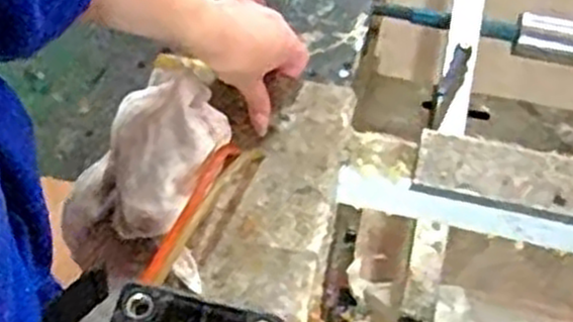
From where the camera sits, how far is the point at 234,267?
636 millimetres

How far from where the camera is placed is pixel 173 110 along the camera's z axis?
1.996 feet

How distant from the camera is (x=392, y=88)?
1.228m

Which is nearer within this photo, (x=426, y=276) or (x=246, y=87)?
(x=246, y=87)

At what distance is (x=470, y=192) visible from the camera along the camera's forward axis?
67.4cm

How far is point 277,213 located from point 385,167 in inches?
4.93

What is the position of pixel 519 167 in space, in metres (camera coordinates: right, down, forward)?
(0.194, 0.005, 0.683)

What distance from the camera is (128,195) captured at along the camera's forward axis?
0.603 meters

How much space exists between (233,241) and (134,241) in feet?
0.260

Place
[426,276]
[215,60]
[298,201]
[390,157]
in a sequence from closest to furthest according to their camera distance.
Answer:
[215,60] < [298,201] < [390,157] < [426,276]

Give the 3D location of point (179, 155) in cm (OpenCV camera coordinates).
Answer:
(-8.0, -0.4, 60.4)

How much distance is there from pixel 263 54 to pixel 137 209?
0.150 m

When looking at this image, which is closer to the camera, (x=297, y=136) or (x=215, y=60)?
(x=215, y=60)

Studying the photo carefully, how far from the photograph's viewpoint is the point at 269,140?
682mm

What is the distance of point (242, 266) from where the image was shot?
636 mm

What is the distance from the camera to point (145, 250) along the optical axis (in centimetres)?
63.9

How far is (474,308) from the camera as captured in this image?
118.8cm

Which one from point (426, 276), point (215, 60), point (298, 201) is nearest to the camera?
point (215, 60)

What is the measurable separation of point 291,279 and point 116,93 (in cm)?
151.9

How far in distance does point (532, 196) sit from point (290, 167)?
20.0 centimetres

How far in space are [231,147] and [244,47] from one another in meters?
0.097

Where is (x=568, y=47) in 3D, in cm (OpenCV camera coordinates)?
(40.1, -16.1, 117.8)
